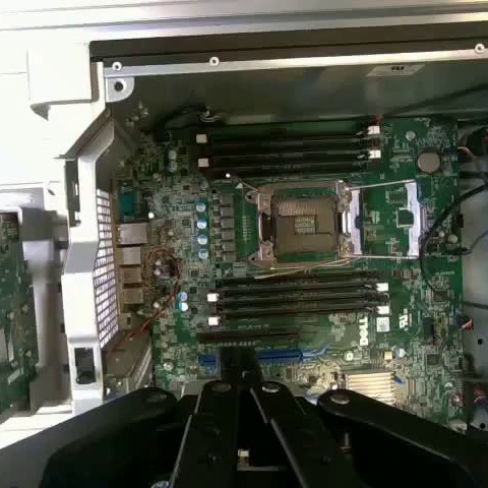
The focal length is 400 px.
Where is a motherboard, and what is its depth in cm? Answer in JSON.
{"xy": [269, 236], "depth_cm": 36.1}
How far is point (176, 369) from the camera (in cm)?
36.8
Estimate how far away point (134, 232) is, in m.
0.33
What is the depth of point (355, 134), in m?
0.35
